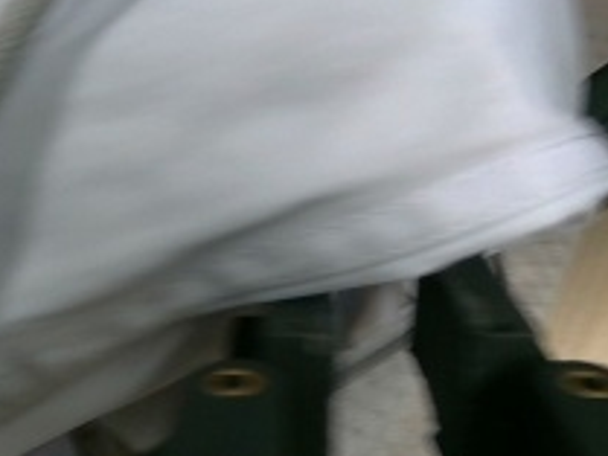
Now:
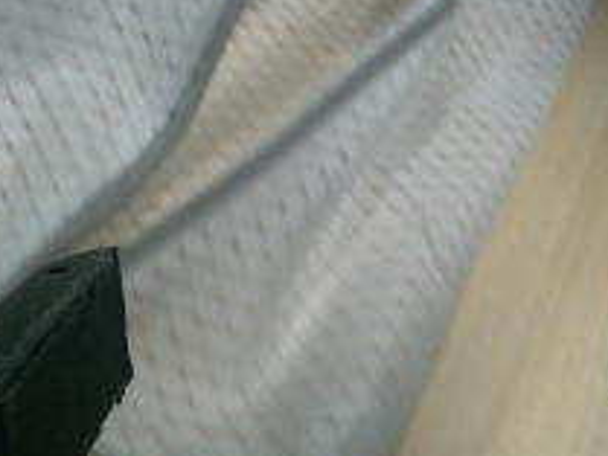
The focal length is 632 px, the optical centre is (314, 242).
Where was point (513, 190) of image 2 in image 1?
out of view
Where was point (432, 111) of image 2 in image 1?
hidden
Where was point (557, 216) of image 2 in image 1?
out of view
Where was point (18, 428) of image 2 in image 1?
on the gripper
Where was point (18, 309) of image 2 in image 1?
on the gripper
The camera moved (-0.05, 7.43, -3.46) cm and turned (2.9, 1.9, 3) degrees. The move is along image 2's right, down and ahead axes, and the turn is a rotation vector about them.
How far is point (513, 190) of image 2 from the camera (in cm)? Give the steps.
Same point in image 1: out of view, so can't triangulate
Depth ≈ 18.1 cm
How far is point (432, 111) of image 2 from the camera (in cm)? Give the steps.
Same point in image 1: hidden, so can't triangulate
Depth ≈ 19.2 cm
